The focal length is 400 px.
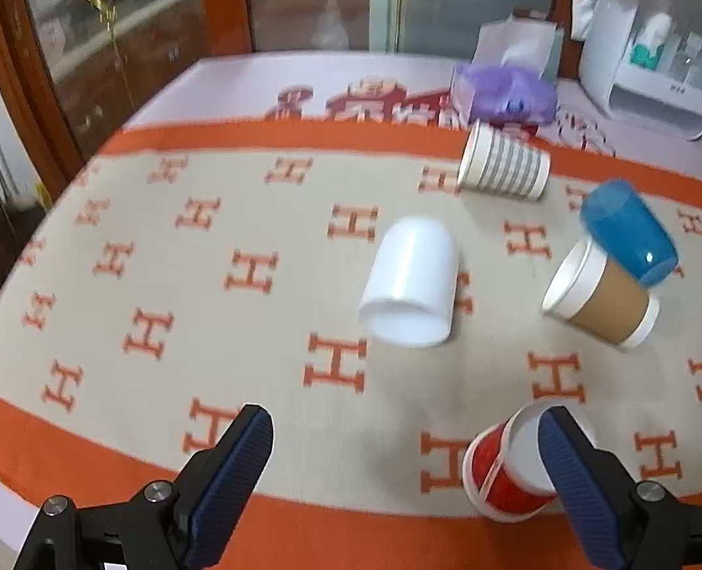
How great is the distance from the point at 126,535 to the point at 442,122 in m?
0.570

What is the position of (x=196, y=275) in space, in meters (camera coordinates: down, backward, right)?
(-0.010, -0.370, -0.151)

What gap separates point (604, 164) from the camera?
46.3 centimetres

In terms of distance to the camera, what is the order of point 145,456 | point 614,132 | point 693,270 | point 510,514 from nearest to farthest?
1. point 510,514
2. point 145,456
3. point 693,270
4. point 614,132

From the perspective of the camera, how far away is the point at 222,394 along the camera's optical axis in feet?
0.972

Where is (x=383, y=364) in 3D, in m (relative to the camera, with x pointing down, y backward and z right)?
(0.061, -0.305, 0.024)

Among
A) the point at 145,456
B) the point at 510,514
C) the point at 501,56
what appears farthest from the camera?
the point at 501,56

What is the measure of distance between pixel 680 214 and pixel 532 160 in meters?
0.258

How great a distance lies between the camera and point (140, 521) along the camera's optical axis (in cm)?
6.7

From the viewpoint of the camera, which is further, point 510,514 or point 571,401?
point 571,401

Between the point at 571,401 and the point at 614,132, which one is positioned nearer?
the point at 571,401

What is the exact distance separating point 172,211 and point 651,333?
0.529 metres

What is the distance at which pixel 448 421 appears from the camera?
27.3 centimetres

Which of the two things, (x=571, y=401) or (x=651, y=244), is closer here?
(x=571, y=401)

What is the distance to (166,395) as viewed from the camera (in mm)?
296

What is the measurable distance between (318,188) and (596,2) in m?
0.621

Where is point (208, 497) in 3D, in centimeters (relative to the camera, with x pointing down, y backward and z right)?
(4.7, -7.7, -3.4)

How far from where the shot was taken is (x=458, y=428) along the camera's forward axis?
270 mm

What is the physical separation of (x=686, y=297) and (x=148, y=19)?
83.92 inches

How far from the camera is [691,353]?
0.921 feet

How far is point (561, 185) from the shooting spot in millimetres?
431

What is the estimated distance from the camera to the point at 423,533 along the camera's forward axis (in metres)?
0.226

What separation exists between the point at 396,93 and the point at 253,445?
1.965 feet
